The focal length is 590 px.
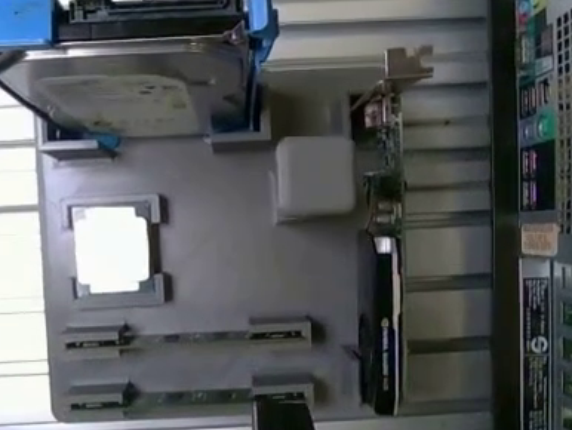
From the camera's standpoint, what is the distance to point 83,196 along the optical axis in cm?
34.5

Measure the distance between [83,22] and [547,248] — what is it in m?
0.26

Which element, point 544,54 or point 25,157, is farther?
point 25,157

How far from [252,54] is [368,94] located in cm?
8.2

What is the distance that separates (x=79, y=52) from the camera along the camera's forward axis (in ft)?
0.68

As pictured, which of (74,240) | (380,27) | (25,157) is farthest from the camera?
(380,27)

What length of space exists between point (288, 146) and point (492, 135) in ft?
0.61

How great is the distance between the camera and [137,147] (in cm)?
35.1

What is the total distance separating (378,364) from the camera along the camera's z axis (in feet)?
0.94

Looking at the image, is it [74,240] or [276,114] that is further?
[276,114]

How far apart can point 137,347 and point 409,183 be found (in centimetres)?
19.6

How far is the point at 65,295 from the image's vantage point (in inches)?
13.48

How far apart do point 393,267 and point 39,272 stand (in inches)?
8.48

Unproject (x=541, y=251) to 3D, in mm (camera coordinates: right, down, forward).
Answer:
(140, 21, 333)

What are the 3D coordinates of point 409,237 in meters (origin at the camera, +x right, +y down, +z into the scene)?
(0.077, 0.015, 0.374)

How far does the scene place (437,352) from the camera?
373mm

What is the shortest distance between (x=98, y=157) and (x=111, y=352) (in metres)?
0.12

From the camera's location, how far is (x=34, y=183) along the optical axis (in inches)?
13.88

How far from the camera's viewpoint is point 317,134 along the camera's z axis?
1.185ft

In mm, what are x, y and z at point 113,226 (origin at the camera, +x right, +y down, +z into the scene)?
(-100, 6, 333)

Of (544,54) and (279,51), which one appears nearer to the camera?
(544,54)

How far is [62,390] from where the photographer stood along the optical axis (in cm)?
34.2

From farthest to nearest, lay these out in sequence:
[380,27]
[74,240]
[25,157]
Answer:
[380,27]
[25,157]
[74,240]
